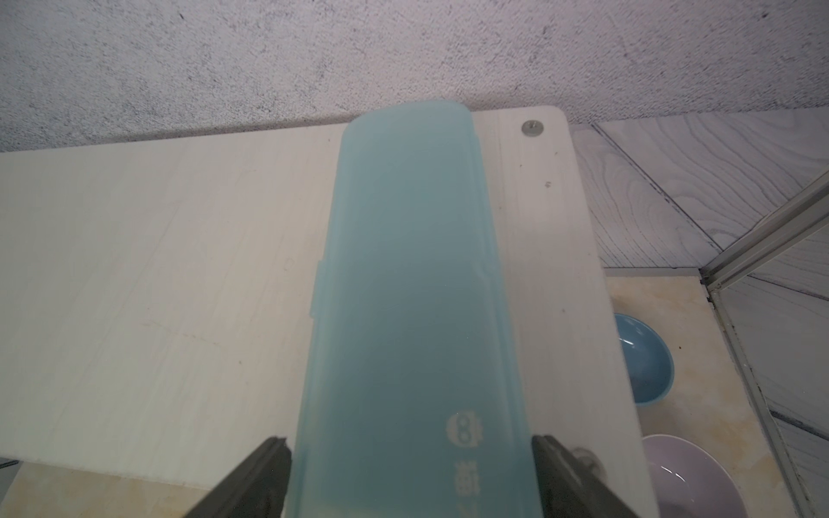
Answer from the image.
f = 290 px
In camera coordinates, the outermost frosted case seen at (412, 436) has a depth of 8.9 cm.
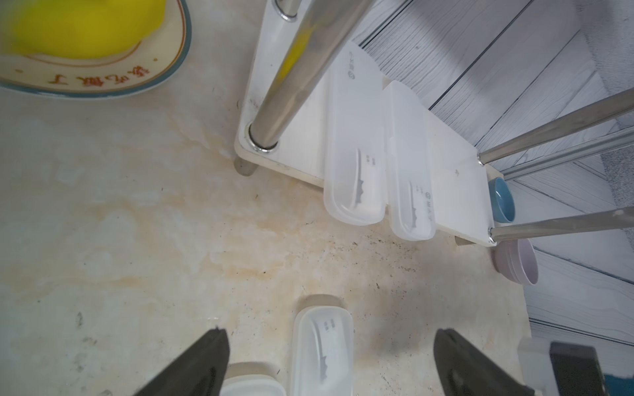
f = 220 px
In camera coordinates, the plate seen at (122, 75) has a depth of 19.4 cm.
